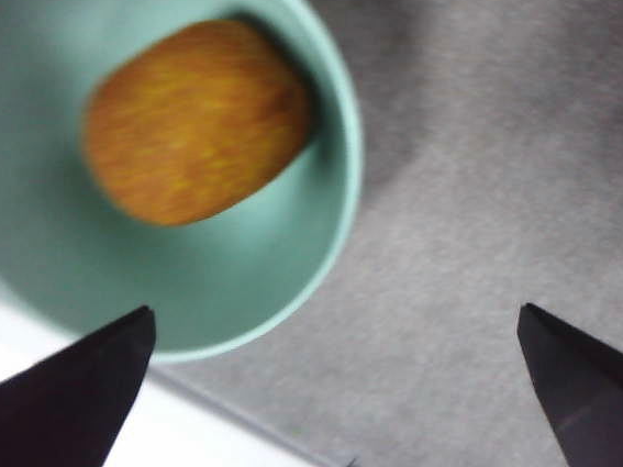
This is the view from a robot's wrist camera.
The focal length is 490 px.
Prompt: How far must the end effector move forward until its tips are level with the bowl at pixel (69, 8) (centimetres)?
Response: 5.6 centimetres

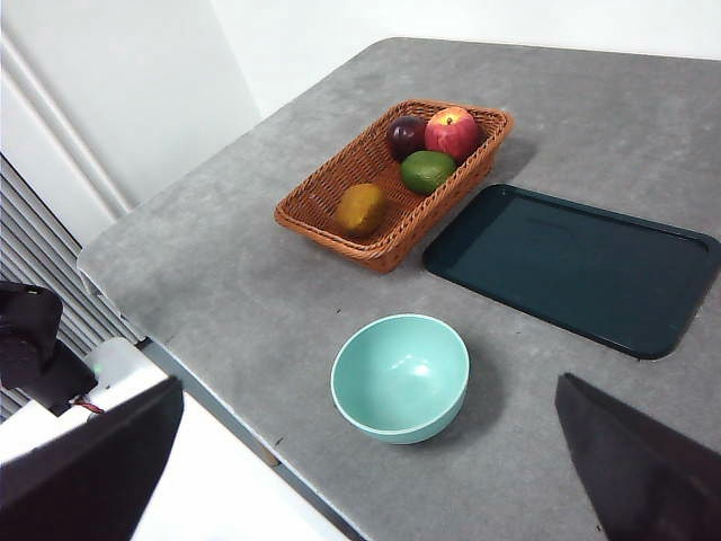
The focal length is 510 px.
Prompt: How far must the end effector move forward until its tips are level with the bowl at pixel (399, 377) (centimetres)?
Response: 30.7 centimetres

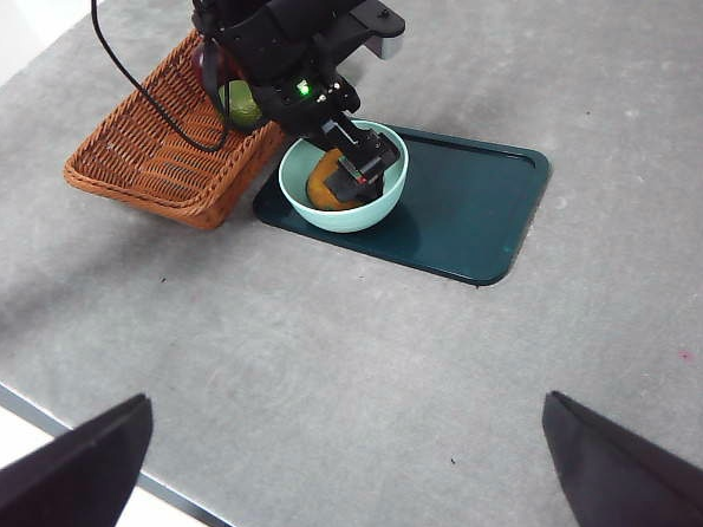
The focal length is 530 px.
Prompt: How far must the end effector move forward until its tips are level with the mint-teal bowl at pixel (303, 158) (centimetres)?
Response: 41.0 centimetres

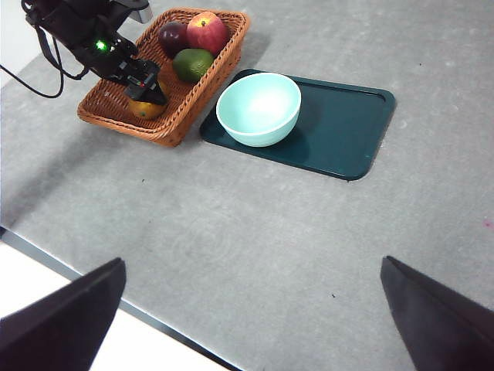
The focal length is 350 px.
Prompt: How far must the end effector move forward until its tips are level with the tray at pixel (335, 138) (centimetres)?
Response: 37.6 centimetres

